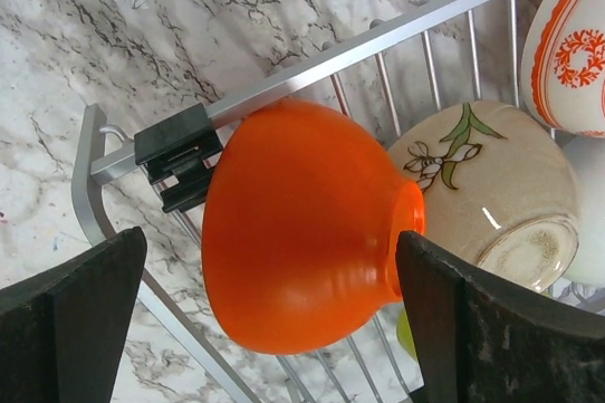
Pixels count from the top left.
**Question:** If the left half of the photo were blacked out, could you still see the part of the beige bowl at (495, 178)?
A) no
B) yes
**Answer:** B) yes

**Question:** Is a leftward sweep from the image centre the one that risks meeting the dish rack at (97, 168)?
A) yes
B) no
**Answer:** A) yes

